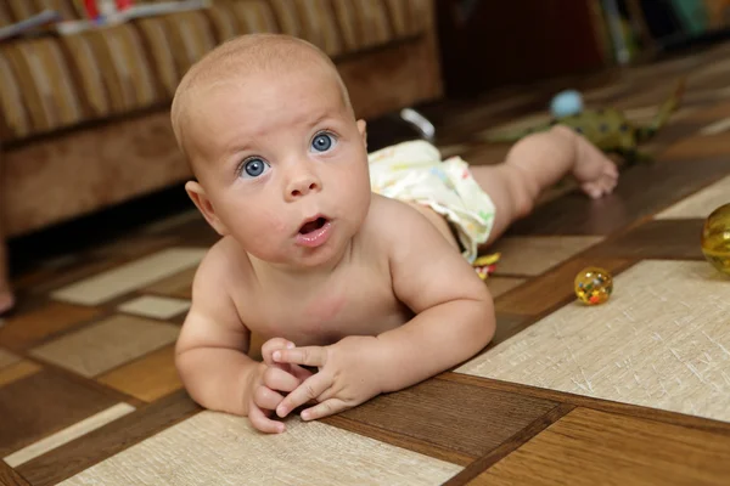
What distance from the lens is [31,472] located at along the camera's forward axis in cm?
68

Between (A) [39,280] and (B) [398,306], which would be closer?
(B) [398,306]

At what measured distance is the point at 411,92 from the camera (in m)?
2.39

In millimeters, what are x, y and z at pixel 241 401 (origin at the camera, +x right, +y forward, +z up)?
(-104, 683, -133)

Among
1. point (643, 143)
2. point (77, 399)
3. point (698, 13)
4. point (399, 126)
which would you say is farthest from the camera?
point (698, 13)

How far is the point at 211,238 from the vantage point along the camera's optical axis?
1587 mm

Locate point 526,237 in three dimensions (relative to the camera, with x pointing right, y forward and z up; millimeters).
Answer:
(210, 1058, 7)

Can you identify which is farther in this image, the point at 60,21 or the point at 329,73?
the point at 60,21

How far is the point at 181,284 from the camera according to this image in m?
1.26

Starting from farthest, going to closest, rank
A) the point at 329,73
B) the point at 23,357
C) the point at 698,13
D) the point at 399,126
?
the point at 698,13, the point at 399,126, the point at 23,357, the point at 329,73

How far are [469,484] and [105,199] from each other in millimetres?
1509

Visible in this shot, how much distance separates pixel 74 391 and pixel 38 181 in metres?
0.95

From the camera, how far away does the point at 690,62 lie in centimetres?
276

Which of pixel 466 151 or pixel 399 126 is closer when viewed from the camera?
pixel 466 151

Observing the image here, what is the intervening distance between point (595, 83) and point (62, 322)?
82.5 inches

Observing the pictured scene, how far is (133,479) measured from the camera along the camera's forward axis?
2.02 ft

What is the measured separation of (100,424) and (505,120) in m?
1.75

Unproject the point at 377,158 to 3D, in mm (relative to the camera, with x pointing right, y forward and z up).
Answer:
(16, 1005, 105)

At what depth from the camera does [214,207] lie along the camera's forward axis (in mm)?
655

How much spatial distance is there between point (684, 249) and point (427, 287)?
302 millimetres

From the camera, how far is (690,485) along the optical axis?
0.43m

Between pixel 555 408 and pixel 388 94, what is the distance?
185cm

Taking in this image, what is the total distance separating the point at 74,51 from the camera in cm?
174
